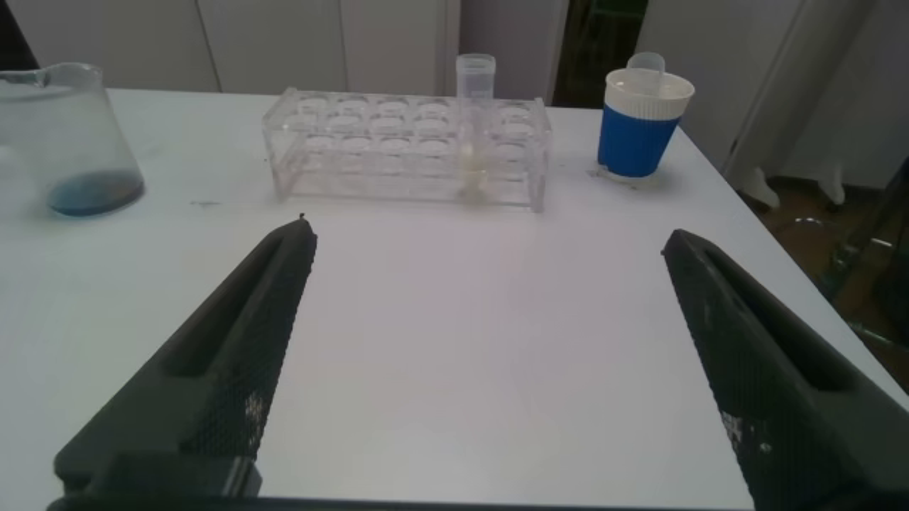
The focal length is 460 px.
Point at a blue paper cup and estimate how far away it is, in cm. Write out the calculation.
Position in the image: (648, 98)
Edge pixels: (639, 177), (652, 70)
Size in pixels = √((652 - 639)² + (177 - 70)²) = 108 px
Physical size ≈ 9.8 cm
Distance = focal length · physical size / size in pixels = 460 · 9.8 / 108 = 41.7 cm
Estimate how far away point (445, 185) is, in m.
0.420
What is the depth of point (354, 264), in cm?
35.2
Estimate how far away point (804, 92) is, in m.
1.549
